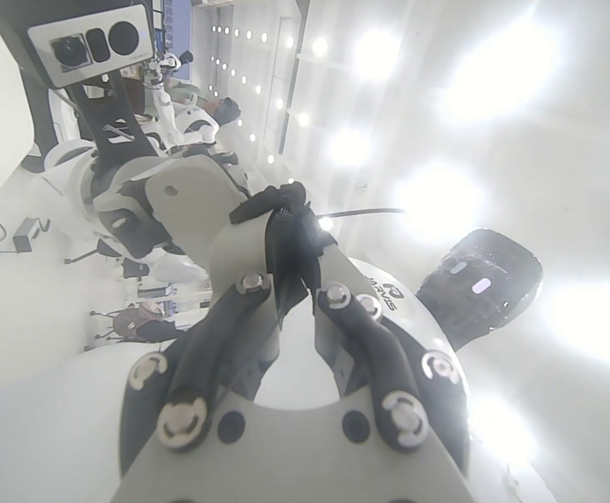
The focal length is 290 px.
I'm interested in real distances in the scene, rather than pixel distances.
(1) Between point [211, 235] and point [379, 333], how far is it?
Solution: 0.10 meters
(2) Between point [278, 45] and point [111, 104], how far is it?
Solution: 7.06 meters
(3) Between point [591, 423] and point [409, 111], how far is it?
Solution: 3.96 meters
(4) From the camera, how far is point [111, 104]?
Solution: 0.20 meters
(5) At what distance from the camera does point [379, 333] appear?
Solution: 0.08 meters
